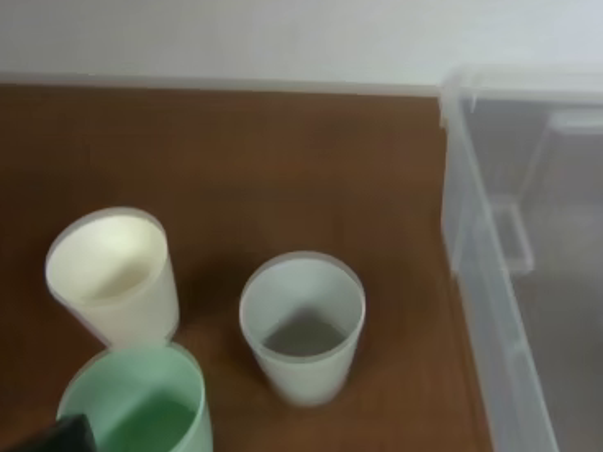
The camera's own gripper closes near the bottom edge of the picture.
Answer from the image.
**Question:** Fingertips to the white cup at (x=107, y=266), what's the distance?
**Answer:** 0.344 m.

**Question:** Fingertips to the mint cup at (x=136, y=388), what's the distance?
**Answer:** 0.276 m.

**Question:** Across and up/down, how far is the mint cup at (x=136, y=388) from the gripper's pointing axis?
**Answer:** Left: 0.138 m, then down: 0.149 m.

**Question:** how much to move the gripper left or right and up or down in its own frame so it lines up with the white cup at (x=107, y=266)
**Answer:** Left: 0.183 m, then down: 0.107 m.

